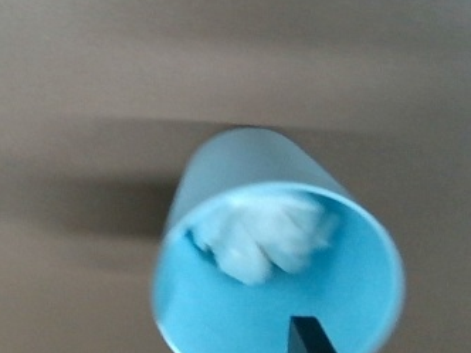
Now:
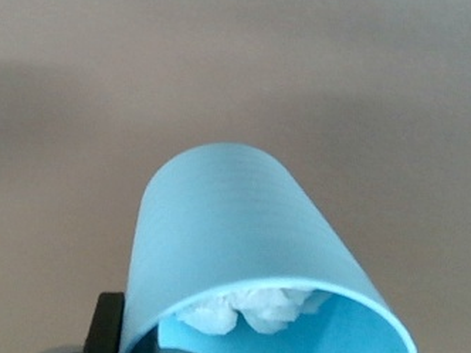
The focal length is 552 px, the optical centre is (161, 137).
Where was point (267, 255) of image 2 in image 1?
moved
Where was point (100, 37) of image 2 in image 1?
out of view
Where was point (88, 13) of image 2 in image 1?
out of view
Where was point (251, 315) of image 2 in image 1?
moved
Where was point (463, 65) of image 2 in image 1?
out of view
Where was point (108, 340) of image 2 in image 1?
on the gripper
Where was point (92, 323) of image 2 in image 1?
on the gripper
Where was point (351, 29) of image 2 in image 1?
out of view
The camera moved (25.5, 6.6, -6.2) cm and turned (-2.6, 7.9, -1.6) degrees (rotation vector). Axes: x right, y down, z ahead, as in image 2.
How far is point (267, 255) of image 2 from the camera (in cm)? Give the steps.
Match in image 1: it moved, so can't triangulate
Depth by eye ≈ 12.1 cm
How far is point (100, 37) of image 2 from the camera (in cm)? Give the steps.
Match in image 1: out of view, so can't triangulate
Depth by eye ≈ 32.8 cm
